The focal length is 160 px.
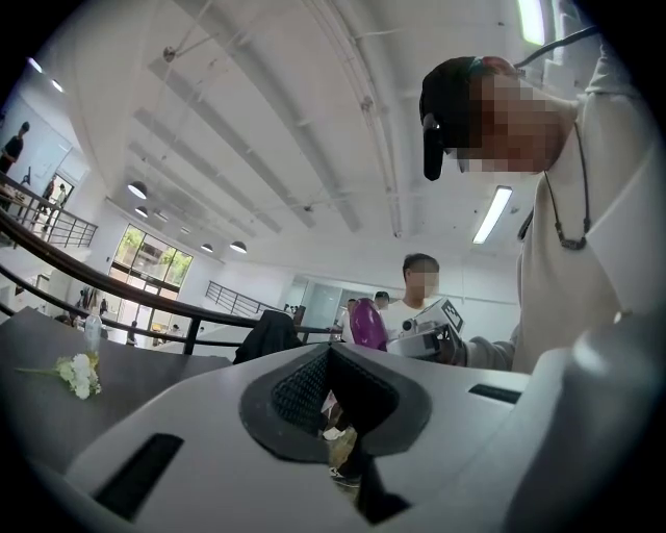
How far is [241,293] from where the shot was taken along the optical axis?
5499 mm

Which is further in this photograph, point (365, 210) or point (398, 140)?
point (365, 210)

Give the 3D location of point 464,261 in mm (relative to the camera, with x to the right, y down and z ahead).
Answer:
(2883, -99, 2823)

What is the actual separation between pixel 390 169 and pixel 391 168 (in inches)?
0.87

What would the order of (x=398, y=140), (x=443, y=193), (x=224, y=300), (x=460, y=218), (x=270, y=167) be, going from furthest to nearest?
(x=224, y=300), (x=270, y=167), (x=460, y=218), (x=443, y=193), (x=398, y=140)

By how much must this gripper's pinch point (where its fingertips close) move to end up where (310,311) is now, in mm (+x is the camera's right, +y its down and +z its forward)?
(-716, 1476, 5035)

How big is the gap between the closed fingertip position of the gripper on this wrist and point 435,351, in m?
0.165

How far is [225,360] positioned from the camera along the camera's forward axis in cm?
82.9

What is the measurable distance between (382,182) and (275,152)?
7.010ft

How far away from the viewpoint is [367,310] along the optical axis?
201 mm

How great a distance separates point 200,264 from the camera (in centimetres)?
598.7

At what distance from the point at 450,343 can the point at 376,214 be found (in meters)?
3.625

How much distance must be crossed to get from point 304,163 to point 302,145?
21.62 inches

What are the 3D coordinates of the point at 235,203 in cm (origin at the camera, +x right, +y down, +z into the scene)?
(-290.0, -190.4, 415.0)

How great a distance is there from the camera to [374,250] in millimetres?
3936

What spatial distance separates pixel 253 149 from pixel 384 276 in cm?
401.1

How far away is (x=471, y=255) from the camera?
9.129 ft

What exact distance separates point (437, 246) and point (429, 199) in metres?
1.304

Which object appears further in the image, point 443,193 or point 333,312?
point 333,312

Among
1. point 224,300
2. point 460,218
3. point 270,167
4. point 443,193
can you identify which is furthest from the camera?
point 224,300

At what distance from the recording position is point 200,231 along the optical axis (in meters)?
5.410

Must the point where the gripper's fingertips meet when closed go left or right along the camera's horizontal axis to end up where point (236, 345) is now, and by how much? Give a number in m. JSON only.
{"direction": "left", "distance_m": 0.774}

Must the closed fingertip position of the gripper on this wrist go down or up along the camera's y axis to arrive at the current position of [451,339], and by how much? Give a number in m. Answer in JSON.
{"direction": "down", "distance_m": 0.057}

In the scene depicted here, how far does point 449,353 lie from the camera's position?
0.183 metres

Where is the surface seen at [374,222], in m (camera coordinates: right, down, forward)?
(1.045, -1.090, 3.731)

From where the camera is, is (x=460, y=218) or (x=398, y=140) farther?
(x=460, y=218)

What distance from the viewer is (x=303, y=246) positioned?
5005 millimetres
